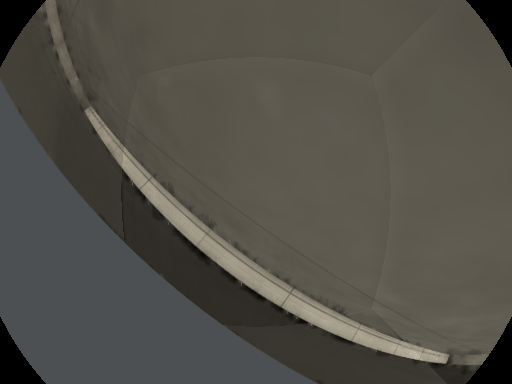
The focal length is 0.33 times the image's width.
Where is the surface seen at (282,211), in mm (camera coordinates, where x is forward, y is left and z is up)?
(143, -22, -16)

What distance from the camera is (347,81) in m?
0.04

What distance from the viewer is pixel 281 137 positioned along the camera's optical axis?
0.09 meters

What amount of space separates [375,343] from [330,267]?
1.978 ft

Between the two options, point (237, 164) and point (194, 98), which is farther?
point (237, 164)

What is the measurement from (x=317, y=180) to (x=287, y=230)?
86mm

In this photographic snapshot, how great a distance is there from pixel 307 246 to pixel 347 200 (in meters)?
0.09

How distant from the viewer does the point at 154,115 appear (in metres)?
0.16

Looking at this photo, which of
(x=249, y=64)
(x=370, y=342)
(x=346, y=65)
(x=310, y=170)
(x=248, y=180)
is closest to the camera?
(x=346, y=65)

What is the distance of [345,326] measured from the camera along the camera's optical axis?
377 mm

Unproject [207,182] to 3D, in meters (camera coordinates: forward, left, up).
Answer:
(0.205, 0.060, 0.012)

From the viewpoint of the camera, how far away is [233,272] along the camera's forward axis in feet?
1.44

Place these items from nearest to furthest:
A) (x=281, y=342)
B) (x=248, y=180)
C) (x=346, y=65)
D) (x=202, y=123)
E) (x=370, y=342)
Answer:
1. (x=281, y=342)
2. (x=346, y=65)
3. (x=202, y=123)
4. (x=248, y=180)
5. (x=370, y=342)

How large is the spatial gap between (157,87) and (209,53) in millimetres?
83

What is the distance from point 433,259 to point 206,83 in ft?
0.60

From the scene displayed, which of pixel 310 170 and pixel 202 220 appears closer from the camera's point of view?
pixel 310 170

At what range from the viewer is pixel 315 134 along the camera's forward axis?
71 mm

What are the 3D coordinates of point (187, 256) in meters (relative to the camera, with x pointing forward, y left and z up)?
(0.053, 0.024, -0.022)

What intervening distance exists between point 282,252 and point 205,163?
159mm

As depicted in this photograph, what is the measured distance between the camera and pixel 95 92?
1.071 ft

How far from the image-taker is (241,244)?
0.37 metres

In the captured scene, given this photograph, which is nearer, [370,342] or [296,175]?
[296,175]

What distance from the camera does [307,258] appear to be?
0.19 m
